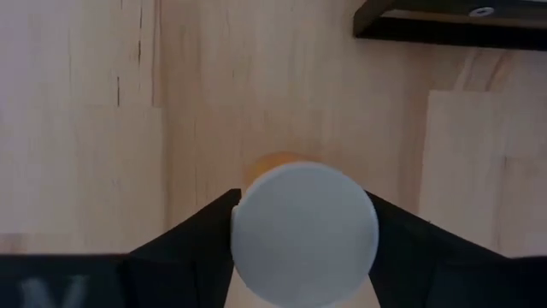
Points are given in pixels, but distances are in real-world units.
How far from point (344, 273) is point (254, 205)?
0.03 m

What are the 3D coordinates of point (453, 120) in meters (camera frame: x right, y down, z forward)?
(0.097, -0.020, 0.149)

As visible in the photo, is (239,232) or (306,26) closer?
(239,232)

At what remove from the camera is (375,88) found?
14.4cm

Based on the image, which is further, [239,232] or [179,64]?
[179,64]

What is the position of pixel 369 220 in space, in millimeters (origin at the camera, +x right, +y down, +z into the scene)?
(27, 18, 79)

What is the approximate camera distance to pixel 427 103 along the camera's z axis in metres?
0.15

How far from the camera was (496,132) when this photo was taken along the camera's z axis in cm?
15.2

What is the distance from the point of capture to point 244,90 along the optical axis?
0.14 meters

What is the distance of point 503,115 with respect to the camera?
5.94 inches

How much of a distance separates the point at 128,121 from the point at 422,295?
140mm

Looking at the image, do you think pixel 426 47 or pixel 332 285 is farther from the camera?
pixel 426 47

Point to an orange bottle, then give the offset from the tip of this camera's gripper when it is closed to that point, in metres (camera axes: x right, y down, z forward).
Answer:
(305, 231), offset (-0.002, 0.002, -0.031)

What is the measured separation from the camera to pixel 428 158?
151 mm

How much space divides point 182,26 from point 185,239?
11.0 cm

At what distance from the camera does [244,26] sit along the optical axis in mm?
136

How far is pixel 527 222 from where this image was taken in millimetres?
160

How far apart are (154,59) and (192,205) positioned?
76mm
